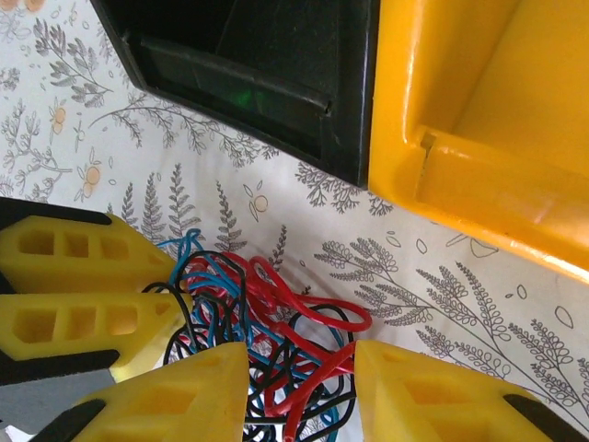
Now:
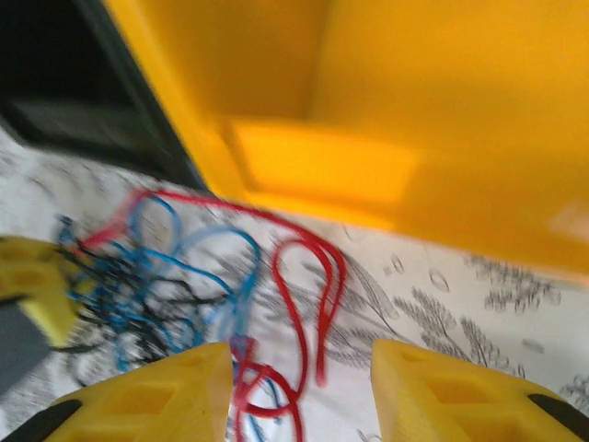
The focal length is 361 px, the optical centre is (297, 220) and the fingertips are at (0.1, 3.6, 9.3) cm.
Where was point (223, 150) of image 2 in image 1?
[418, 162]
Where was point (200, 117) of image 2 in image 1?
[412, 128]
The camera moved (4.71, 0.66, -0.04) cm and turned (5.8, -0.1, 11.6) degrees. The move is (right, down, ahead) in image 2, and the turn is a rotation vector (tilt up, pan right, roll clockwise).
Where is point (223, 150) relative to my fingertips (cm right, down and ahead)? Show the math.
In image 1: (418, 162)
Lens distortion: small
Without the rotation = (418, 162) rotated by (-5.8, 0.1, -11.6) degrees = (407, 176)
Disparity in x = 407 - 223 = 184 px
Pixels from centre = 407 - 297 = 110 px
Depth = (focal length * move right - pixels from centre * move ahead) / disparity = (361 * 4.71 - 110 * (-0.04)) / 184 = (1700.31 - (-4.4)) / 184 = 1704.71 / 184 = 9.3 cm
Right of the camera = (x - centre x) * depth / focal length = (223 - 297) * 9.3 / 361 = -1.9 cm
Down from the camera = (y - centre y) * depth / focal length = (150 - 220) * 9.3 / 361 = -1.8 cm
From the fingertips = (right, down, depth) - fingertips = (-1.9, -1.8, 9.3) - (0.1, 3.6, 9.3) = (-2.0, -5.4, 0.0) cm
Between the fingers? no
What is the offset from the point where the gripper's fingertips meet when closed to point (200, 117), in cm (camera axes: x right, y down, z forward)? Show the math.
In image 1: (412, 128)
Lens distortion: small
Without the rotation = (412, 128) rotated by (-5.8, 0.1, -11.6) degrees = (393, 145)
Disparity in x = 393 - 200 = 193 px
Pixels from centre = 393 - 297 = 96 px
Depth = (focal length * move right - pixels from centre * move ahead) / disparity = (361 * 4.71 - 96 * (-0.04)) / 193 = (1700.31 - (-3.84)) / 193 = 1704.15 / 193 = 8.8 cm
Right of the camera = (x - centre x) * depth / focal length = (200 - 297) * 8.8 / 361 = -2.4 cm
Down from the camera = (y - centre y) * depth / focal length = (117 - 220) * 8.8 / 361 = -2.5 cm
From the fingertips = (right, down, depth) - fingertips = (-2.4, -2.5, 8.8) - (0.1, 3.6, 9.3) = (-2.5, -6.1, -0.5) cm
Between the fingers? no
